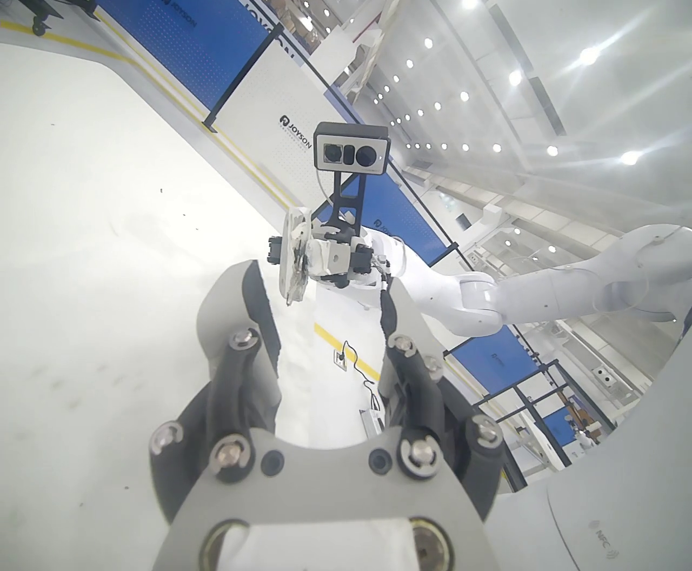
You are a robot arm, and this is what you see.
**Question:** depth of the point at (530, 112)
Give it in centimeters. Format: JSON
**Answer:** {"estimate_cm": 562.8}

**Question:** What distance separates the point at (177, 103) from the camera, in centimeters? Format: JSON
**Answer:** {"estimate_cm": 244.8}

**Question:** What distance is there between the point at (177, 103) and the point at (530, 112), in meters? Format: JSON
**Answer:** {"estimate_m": 7.198}

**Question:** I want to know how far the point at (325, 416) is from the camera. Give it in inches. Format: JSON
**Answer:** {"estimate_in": 52.2}

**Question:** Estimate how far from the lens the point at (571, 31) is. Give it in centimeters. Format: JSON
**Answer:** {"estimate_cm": 375.1}

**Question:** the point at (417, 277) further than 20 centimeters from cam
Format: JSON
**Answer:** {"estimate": true}

